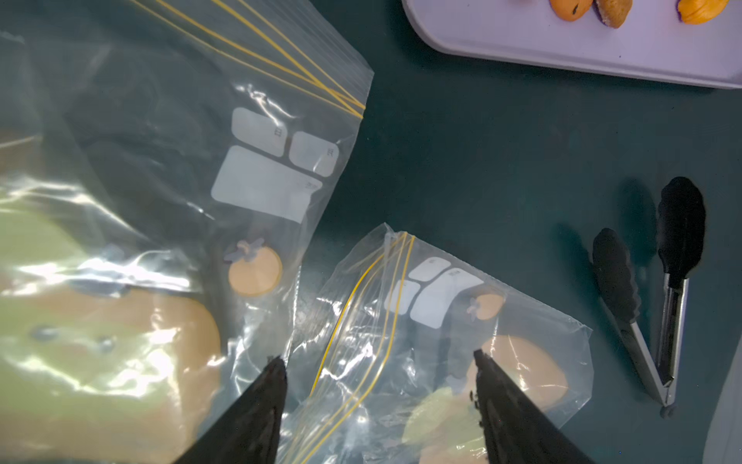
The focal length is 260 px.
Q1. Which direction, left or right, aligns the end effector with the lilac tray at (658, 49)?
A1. right

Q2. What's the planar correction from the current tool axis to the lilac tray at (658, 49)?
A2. right 23.2 centimetres, then up 11.5 centimetres

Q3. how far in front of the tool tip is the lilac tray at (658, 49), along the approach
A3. approx. 19.7 centimetres

